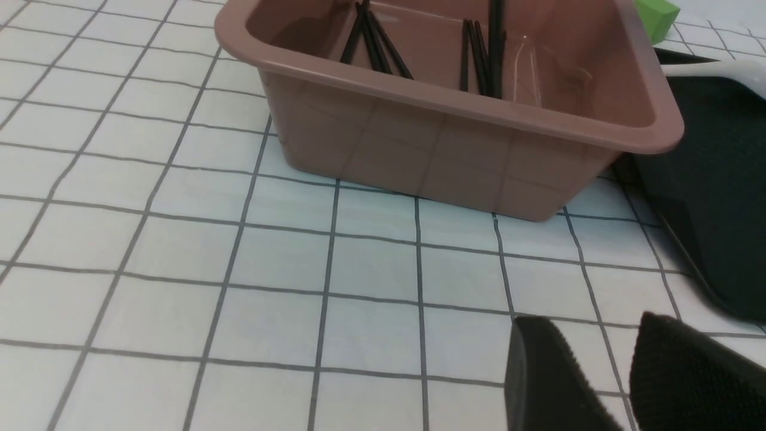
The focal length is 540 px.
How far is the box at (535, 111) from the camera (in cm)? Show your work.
Real span ≈ 21.7 cm
Edges: (270, 111), (679, 111)
Span in the image = 679 - 270 = 409 px
Depth = focal length × real span / span in the image = 540 × 21.7 / 409 = 28.7 cm
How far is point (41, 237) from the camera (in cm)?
27.8
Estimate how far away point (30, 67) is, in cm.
38.3
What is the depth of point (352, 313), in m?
0.28
